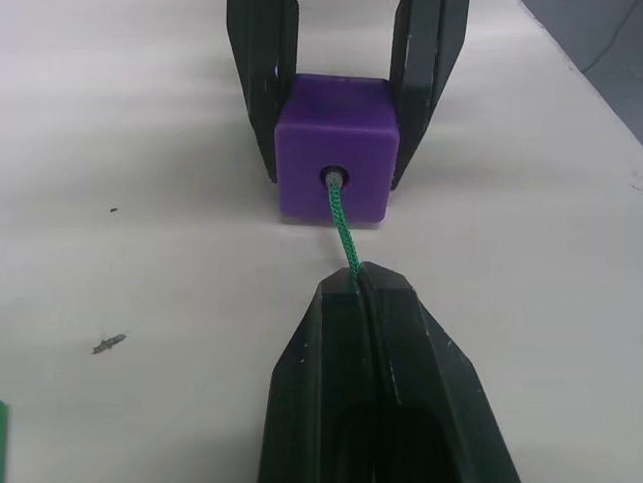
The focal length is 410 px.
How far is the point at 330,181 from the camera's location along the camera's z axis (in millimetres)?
104

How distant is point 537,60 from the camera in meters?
0.171

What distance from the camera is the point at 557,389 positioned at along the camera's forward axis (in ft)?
0.295

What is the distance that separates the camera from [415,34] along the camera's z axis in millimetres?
99

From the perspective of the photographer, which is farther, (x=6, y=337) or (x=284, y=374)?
(x=6, y=337)

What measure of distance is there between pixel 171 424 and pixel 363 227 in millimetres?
69

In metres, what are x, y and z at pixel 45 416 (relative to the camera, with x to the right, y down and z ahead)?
(-0.059, 0.037, 0.087)

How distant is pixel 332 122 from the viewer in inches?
3.81

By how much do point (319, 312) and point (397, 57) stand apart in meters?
0.071

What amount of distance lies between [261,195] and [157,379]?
59 millimetres

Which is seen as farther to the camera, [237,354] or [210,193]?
[210,193]

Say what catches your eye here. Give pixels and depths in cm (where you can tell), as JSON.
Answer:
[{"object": "purple block", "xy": [334, 145], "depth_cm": 9.8}, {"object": "lace", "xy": [342, 224]}]

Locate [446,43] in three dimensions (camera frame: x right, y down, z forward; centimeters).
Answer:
(3.1, -4.9, 10.0)

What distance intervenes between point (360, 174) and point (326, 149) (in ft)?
0.036

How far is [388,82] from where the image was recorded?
0.115 metres

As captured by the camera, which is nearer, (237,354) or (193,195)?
(237,354)

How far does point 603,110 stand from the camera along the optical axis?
0.152 metres

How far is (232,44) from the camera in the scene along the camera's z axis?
0.104m
